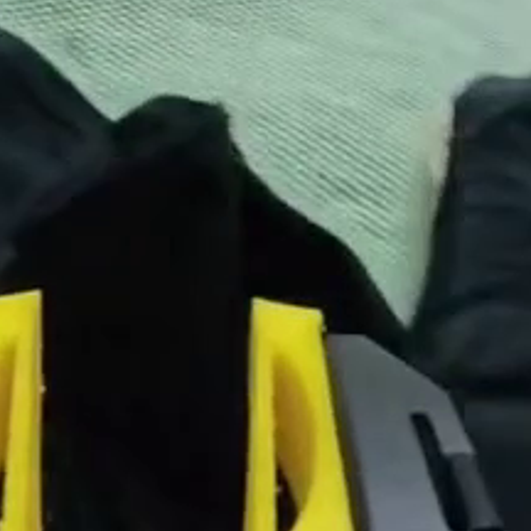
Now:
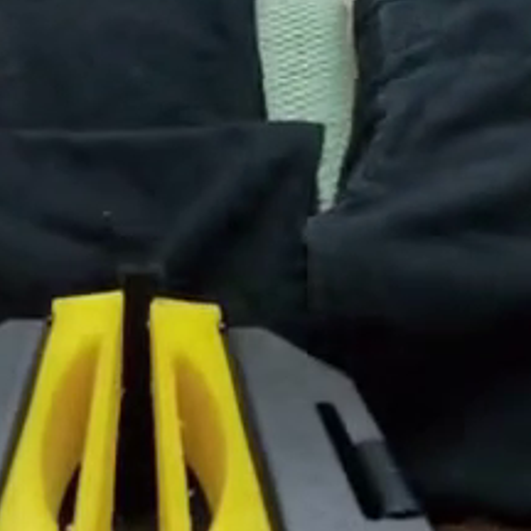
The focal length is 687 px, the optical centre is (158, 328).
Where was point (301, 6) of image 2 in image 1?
[390, 147]
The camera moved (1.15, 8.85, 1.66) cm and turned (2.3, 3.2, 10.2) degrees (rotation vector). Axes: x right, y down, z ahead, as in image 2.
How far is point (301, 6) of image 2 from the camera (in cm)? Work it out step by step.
Match in image 1: (390, 147)
Lens distortion: too large to triangulate
Estimated depth ≈ 41.5 cm
